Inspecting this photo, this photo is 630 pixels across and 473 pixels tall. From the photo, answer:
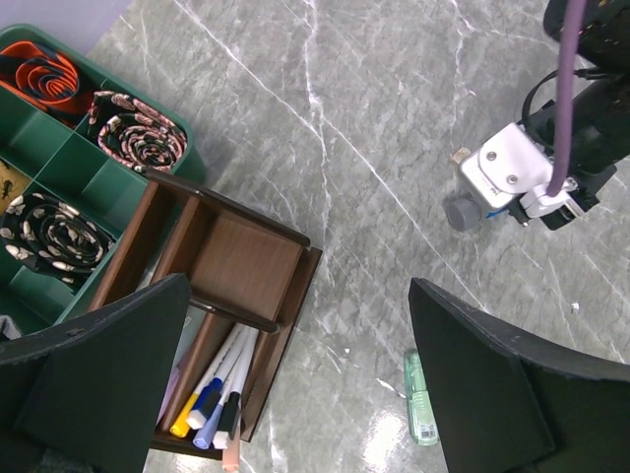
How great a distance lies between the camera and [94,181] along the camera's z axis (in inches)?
16.92

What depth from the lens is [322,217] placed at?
0.42 m

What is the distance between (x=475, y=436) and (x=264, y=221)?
24.2 cm

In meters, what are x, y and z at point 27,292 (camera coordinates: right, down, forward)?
(-0.304, 0.056, 0.404)

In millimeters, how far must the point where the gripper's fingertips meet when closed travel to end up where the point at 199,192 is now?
167

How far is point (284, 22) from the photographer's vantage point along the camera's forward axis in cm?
47.4

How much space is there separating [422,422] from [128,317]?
345 mm

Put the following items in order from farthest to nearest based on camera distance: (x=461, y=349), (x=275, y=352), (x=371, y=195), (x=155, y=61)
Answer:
(x=155, y=61) > (x=371, y=195) > (x=275, y=352) > (x=461, y=349)

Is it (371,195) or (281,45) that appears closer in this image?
(371,195)

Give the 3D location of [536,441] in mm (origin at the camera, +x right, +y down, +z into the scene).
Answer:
(38, 35, 65)

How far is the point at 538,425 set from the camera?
64 millimetres

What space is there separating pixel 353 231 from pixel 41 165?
1.179ft

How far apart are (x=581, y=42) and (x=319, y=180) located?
0.26 metres

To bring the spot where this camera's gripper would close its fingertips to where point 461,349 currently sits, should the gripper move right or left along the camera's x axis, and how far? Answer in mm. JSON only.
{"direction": "right", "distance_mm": 43}

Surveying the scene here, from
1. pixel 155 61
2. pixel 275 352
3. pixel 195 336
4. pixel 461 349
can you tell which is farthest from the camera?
pixel 155 61

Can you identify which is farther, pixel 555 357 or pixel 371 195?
pixel 371 195

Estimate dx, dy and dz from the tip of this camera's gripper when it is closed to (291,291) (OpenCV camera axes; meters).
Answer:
(-0.016, 0.034, 0.235)

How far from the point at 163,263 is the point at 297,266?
0.14 m

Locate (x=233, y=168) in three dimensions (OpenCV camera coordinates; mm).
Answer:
(-90, -79, 435)

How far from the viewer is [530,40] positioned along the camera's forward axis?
466 mm

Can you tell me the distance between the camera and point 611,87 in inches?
9.84

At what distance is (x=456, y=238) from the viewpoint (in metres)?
0.42

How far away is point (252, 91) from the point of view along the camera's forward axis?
1.492ft

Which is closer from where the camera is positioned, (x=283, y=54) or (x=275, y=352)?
(x=275, y=352)

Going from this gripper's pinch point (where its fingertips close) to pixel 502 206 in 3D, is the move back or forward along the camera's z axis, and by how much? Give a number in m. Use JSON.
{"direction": "forward", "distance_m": 0.101}

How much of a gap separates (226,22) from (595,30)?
15.92 inches

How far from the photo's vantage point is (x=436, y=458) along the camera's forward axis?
0.37 metres
